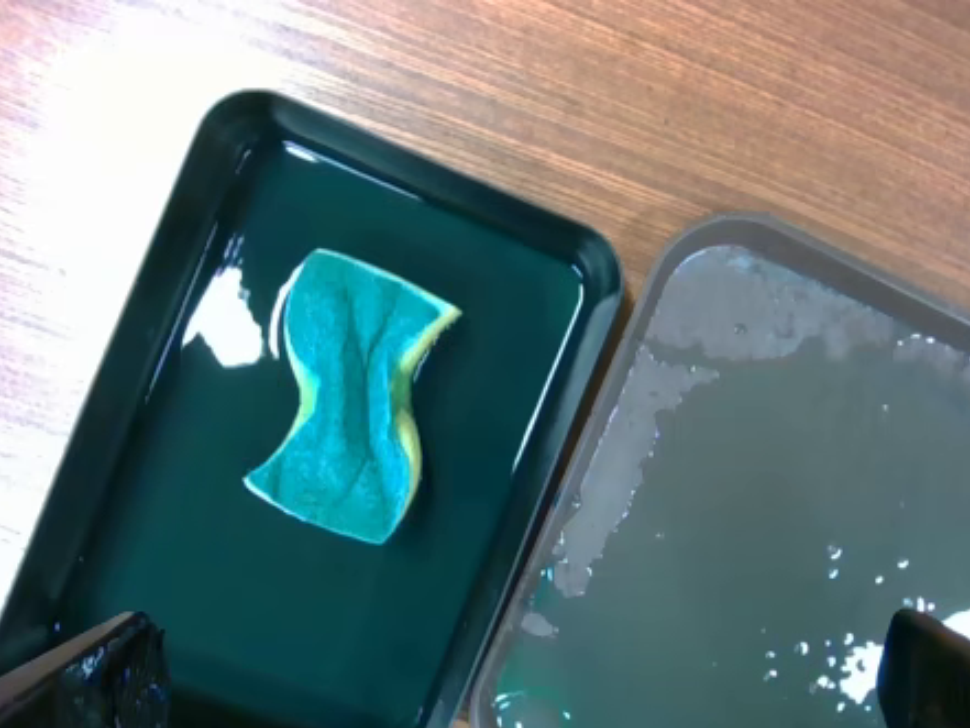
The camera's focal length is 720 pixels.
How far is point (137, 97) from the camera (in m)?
0.32
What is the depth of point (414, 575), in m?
0.34
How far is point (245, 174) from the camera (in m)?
0.32
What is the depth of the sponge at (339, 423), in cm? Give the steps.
True size ≈ 11.3 cm
Edges: (315, 525), (376, 268)
Size in pixels = √((376 - 315)² + (525 - 268)²) = 264 px
Distance from the camera = focal length · true size / size in pixels = 720 · 11.3 / 264 = 30.8 cm
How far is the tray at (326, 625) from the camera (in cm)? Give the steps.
True size ≈ 20.0 cm
Edges: (99, 372), (524, 549)
Size in pixels = √((524 - 99)² + (549 - 372)²) = 460 px
Distance from the camera = focal length · true size / size in pixels = 720 · 20.0 / 460 = 31.3 cm
